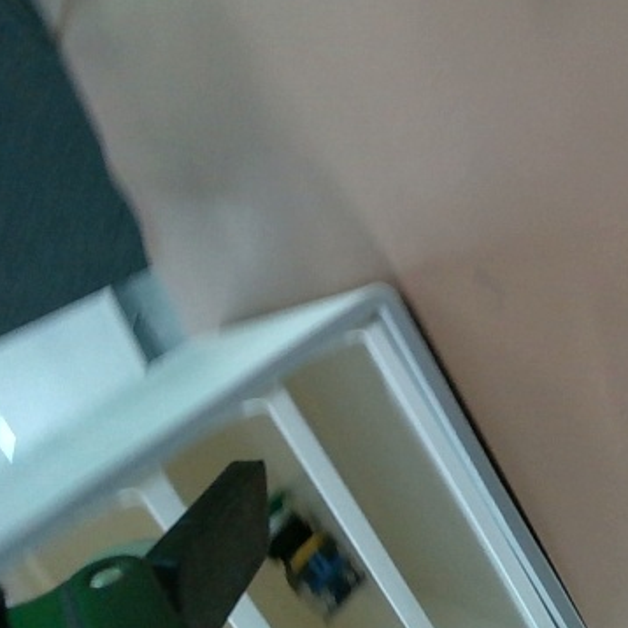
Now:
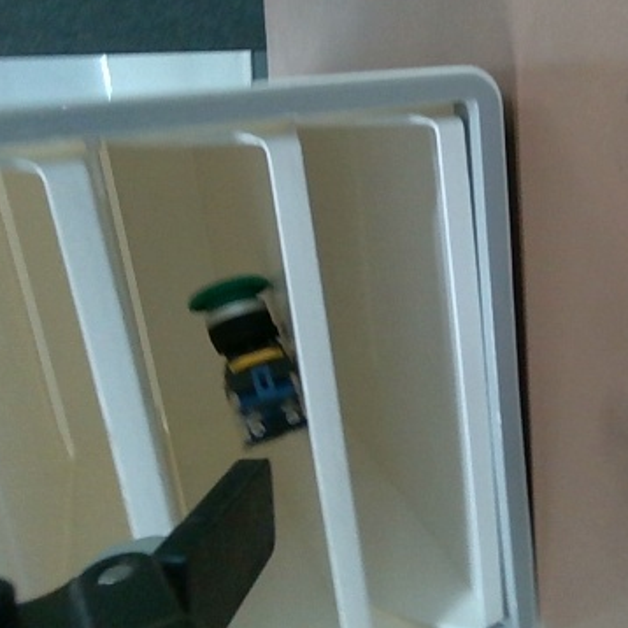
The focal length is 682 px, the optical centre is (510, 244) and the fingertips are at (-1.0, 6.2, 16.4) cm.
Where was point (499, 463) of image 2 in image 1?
[511, 538]
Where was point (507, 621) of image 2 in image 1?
out of view
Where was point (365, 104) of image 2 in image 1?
[318, 344]
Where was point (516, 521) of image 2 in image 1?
[544, 576]
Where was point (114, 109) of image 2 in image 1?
[169, 437]
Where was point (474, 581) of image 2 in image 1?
out of view
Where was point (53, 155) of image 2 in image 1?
[141, 477]
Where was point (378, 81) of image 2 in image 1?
[319, 327]
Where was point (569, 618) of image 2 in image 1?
[613, 625]
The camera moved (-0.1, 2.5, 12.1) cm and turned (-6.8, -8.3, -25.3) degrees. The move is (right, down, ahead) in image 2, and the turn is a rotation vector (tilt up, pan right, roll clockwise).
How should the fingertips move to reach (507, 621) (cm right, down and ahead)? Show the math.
In image 1: out of view, so can't triangulate
Estimated depth ≈ 33.3 cm
Right of the camera ≈ -0.1 cm
Down from the camera ≈ 18.6 cm
From the fingertips = (right, down, depth) - fingertips = (-0.1, 18.6, 33.3) - (-1.0, 6.2, 16.4) = (0.9, 12.4, 16.9) cm
Between the fingers? no
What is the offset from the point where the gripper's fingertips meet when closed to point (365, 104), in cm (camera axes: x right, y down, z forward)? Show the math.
In image 1: (318, 344)
Lens distortion: small
Corrected for the turn = (318, 344) rotated by (6.8, 8.3, 25.3) degrees = (413, 196)
Disparity in y = 196 - 104 = 92 px
Pixels from centre = 196 - 244 = -48 px
Depth = (focal length × move down - pixels from centre × move ahead) / disparity = (682 × 2.5 - (-48) × 12.1) / 92 = (1705 - (-580.8)) / 92 = 2285.8 / 92 = 24.8 cm
Right of the camera = (x - centre x) × depth / focal length = (365 - 510) × 24.8 / 682 = -5.3 cm
Down from the camera = (y - centre y) × depth / focal length = (104 - 244) × 24.8 / 682 = -5.1 cm
From the fingertips = (right, down, depth) - fingertips = (-5.3, -5.1, 24.8) - (-1.0, 6.2, 16.4) = (-4.3, -11.3, 8.4) cm
Between the fingers? no
